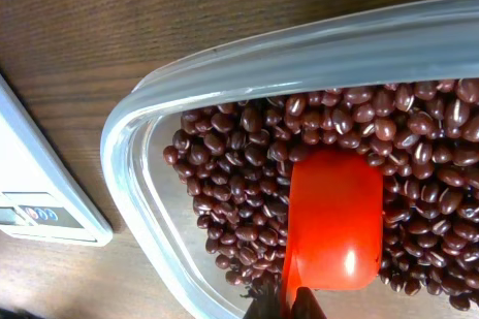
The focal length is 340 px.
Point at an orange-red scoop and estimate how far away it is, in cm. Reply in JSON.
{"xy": [333, 230], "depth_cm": 10.0}
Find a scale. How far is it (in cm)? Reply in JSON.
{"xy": [22, 190], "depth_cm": 25.1}
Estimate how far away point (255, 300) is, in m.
0.082
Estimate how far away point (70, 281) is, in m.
0.389
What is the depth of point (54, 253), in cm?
35.7
